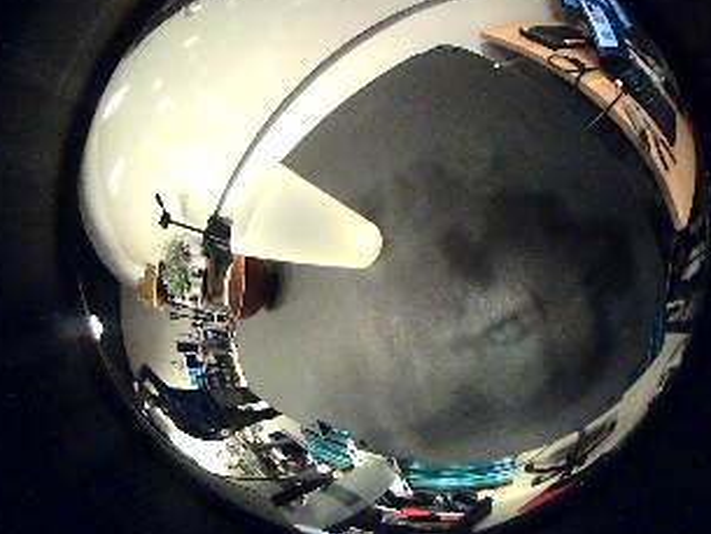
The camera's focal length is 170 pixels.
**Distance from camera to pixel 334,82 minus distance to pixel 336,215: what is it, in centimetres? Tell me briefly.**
By about 21 centimetres.

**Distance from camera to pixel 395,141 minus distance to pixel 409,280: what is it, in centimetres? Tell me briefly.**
By about 5 centimetres.

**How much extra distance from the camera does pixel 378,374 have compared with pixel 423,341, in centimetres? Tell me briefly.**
Roughly 3 centimetres.

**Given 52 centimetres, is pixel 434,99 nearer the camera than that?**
yes

